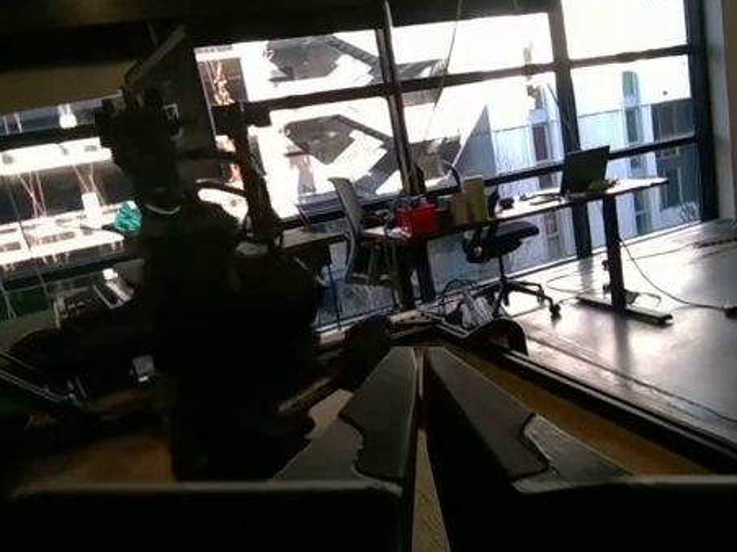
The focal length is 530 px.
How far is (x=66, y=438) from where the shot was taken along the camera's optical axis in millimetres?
682

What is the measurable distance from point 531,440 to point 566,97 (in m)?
4.68

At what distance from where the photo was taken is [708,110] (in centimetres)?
461.4

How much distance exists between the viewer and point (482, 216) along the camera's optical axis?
2.61m

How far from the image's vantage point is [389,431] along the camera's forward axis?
0.07 metres

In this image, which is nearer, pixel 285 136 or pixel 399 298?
pixel 399 298

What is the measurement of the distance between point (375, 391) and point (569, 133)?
15.269ft

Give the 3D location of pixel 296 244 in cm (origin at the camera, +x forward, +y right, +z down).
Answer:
(121.1, -16.3, -7.2)

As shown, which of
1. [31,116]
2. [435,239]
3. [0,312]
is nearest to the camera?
[435,239]

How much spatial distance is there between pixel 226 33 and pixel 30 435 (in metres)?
3.27

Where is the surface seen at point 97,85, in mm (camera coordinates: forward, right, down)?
(3208, -1647, -1156)

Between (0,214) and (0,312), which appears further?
(0,214)

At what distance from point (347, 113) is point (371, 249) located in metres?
1.14

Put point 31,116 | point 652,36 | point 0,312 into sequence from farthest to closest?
1. point 652,36
2. point 31,116
3. point 0,312

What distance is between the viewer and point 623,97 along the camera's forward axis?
4.42 metres

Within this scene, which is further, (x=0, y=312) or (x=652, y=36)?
(x=652, y=36)

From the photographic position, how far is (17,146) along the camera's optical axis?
10.283 ft

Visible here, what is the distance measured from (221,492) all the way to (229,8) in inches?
151.62

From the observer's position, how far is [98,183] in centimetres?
327.6

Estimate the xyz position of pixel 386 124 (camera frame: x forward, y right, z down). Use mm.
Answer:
(3794, 131, -1083)

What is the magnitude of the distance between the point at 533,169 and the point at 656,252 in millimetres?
1311

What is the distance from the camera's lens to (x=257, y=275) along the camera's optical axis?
34.1 centimetres

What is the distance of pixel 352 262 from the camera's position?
11.176 feet
